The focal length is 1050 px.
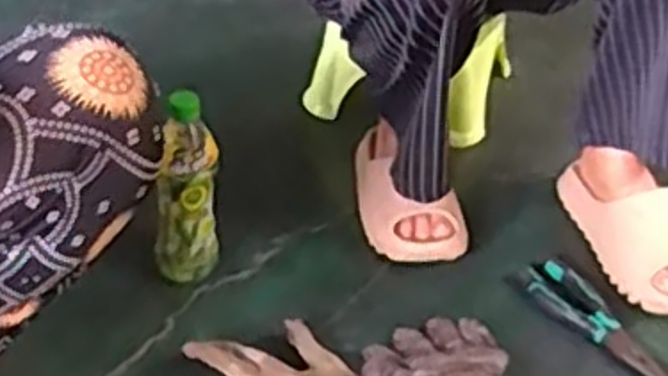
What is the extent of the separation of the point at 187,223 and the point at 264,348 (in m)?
0.149

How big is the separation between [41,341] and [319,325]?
0.916 feet

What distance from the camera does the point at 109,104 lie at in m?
0.697

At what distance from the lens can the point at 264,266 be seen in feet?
3.778

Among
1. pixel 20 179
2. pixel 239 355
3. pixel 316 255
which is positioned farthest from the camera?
pixel 316 255

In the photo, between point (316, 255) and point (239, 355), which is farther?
point (316, 255)

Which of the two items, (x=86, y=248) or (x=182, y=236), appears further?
(x=182, y=236)

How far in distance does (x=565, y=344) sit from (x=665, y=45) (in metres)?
0.310

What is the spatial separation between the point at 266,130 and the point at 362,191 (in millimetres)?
150

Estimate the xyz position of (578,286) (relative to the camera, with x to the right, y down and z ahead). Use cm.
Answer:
(25.5, 10.4, 113.0)

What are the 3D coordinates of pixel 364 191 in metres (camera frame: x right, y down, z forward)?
(0.033, 0.004, 1.202)

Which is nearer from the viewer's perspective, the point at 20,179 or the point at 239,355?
the point at 20,179

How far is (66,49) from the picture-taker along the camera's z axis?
704 mm

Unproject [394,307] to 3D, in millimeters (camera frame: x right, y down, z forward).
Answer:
(63, 126, 1111)

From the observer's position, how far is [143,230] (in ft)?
3.612

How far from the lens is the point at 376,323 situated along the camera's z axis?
1.091 metres

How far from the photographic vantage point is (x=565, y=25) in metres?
1.444

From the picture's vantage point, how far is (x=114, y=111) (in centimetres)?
69.9

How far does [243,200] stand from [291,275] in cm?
11.5

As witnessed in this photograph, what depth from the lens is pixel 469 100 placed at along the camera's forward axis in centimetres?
131.1

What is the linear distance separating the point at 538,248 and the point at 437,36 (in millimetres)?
325

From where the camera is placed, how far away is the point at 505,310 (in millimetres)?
1114

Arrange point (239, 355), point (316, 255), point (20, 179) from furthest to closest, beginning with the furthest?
1. point (316, 255)
2. point (239, 355)
3. point (20, 179)
